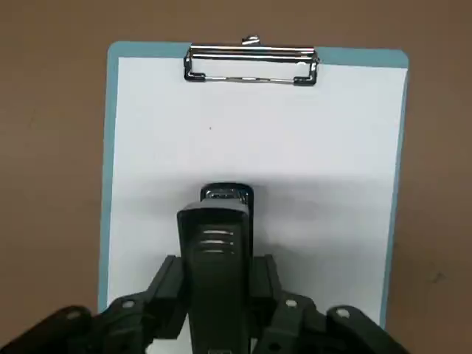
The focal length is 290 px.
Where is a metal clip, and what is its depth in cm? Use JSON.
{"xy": [251, 51], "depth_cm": 20.5}
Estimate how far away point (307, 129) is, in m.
0.207
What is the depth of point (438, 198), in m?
0.204
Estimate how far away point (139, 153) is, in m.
0.219
